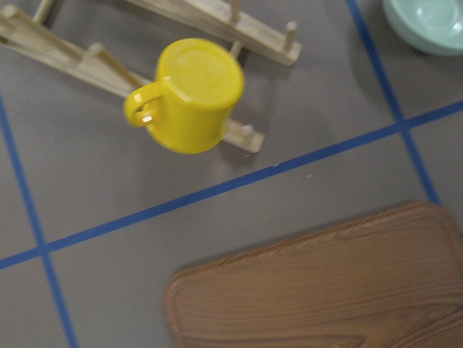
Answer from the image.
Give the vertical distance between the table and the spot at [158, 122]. about 9.2 cm
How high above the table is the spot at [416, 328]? about 1.7 cm
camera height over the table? about 35.4 cm
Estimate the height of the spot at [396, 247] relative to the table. about 1.5 cm
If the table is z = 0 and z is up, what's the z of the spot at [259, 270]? about 1.6 cm
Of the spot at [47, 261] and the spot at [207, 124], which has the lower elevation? the spot at [47, 261]
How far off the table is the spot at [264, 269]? about 1.6 cm
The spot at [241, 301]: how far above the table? about 1.6 cm
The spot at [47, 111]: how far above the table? about 0.0 cm
